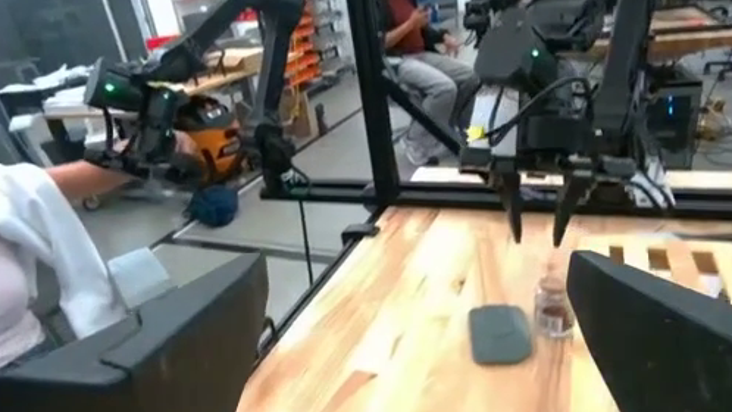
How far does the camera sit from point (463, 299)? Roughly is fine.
Approx. 59 centimetres

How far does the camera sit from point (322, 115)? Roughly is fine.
Approx. 448 centimetres

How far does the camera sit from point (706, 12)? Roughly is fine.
Approx. 205 centimetres

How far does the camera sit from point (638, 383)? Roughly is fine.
Approx. 8 centimetres

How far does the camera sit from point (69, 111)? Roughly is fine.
Approx. 327 centimetres

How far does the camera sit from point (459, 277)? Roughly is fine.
Approx. 63 centimetres

